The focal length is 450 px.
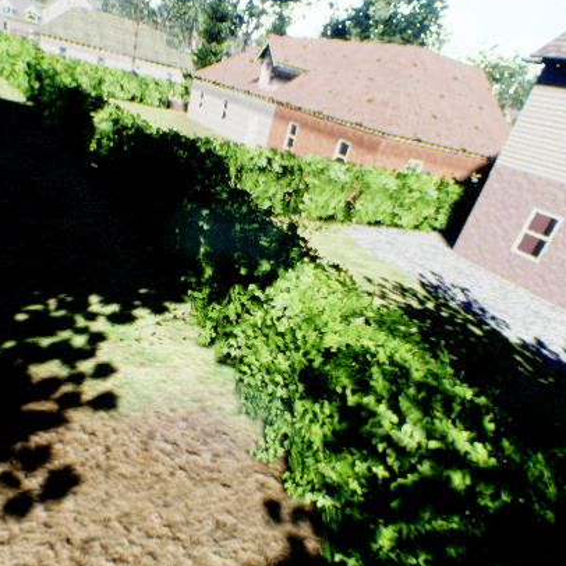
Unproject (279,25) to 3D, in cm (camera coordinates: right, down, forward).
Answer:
(-72, -2401, 4406)

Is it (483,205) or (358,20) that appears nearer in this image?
(483,205)

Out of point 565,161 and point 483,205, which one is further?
point 483,205

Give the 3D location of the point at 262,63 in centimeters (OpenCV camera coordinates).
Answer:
(-165, -1498, 3187)

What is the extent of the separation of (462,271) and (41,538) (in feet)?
52.5

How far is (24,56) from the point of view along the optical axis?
91.3 ft

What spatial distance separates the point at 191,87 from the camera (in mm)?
42712

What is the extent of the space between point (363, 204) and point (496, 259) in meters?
5.27

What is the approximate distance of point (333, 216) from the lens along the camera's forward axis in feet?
62.1

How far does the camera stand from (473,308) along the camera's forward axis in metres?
13.6

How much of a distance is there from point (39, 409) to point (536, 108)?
18.1 metres

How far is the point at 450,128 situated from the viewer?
83.5 feet

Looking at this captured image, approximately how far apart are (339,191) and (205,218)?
432 inches

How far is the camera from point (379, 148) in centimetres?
2260

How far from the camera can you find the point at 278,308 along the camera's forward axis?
535cm

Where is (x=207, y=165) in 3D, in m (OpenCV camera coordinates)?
(-2.05, -3.05, 11.70)

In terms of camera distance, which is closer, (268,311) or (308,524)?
(308,524)

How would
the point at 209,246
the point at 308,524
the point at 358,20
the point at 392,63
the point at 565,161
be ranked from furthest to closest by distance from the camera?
the point at 358,20
the point at 392,63
the point at 565,161
the point at 209,246
the point at 308,524

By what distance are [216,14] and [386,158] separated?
2796 centimetres

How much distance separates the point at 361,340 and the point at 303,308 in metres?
0.98

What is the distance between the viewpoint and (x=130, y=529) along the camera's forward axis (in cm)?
421

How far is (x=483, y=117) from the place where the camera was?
28.0 m

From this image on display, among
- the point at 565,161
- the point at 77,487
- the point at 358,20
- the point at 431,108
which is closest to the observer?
the point at 77,487
